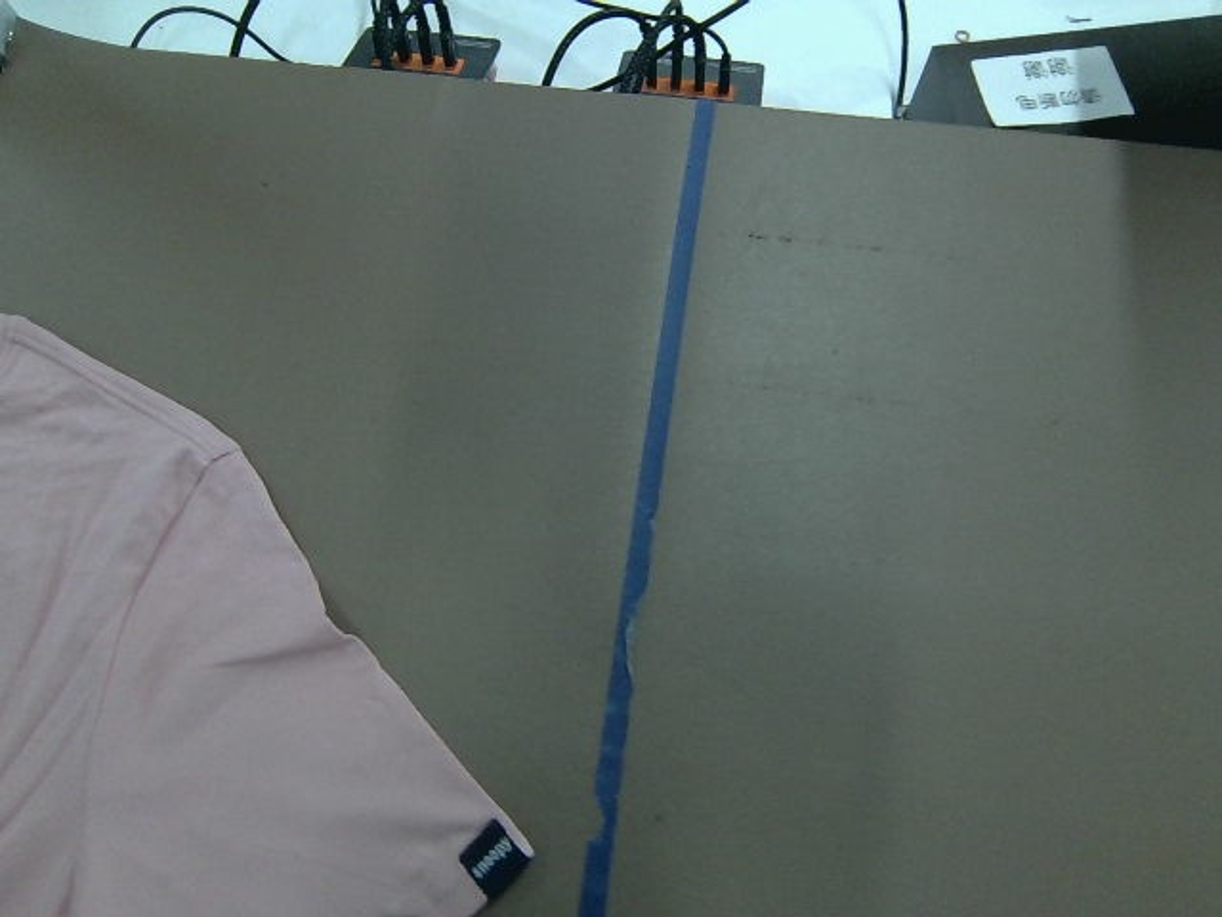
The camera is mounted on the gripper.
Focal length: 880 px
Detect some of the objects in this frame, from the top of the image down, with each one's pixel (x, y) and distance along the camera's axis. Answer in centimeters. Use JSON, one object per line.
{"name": "black power strip", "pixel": [474, 56], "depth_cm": 56.6}
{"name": "black box", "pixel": [1171, 71], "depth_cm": 49.6}
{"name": "black power strip", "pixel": [747, 79], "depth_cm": 55.6}
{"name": "pink cloth", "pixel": [188, 728], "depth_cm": 35.5}

